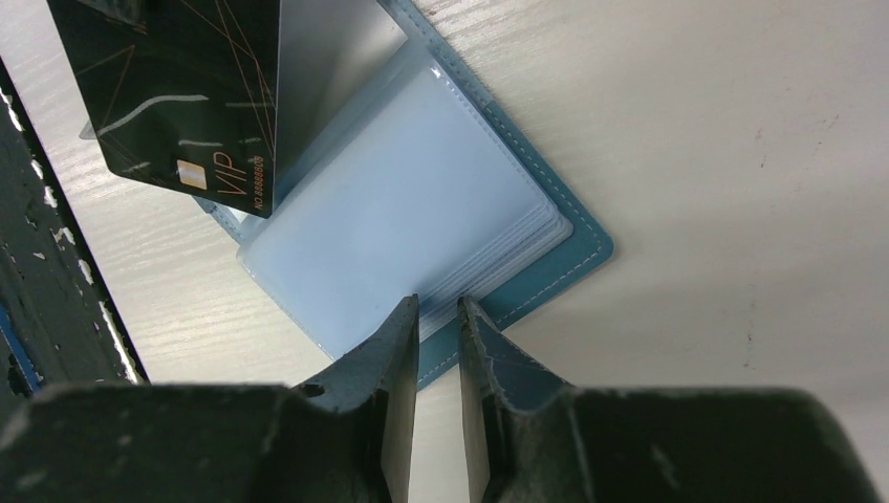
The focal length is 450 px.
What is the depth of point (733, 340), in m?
0.137
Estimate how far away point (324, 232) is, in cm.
15.4
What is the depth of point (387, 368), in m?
0.086
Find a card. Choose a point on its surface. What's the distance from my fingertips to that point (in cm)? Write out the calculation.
Where the fingertips would meet: at (437, 304), depth ≈ 15.0 cm
Card: at (179, 94), depth ≈ 12.2 cm
Forward = object depth - fingertip depth = 12.2 - 15.0 = -2.8 cm
Right of the fingertips ≈ -6.9 cm
Down from the fingertips ≈ -6.0 cm
Straight-line distance = sqrt(forward^2 + right^2 + down^2) = sqrt((-2.8)^2 + (-6.9)^2 + (-6.0)^2) = 9.6 cm
